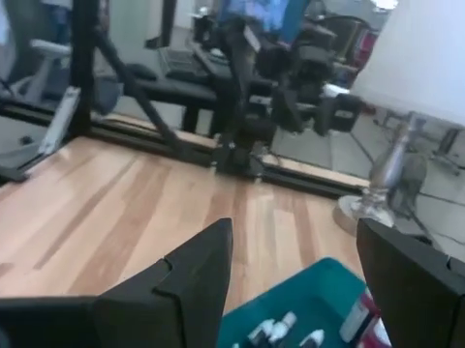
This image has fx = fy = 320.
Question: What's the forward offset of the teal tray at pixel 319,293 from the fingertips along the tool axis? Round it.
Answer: About 11 inches.

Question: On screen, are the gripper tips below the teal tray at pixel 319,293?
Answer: No.

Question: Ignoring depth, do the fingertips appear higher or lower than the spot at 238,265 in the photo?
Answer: In the photo, the fingertips appear higher than the spot at 238,265.

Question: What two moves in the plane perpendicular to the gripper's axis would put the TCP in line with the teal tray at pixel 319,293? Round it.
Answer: Shift 3 inches to the right and 11 inches down.

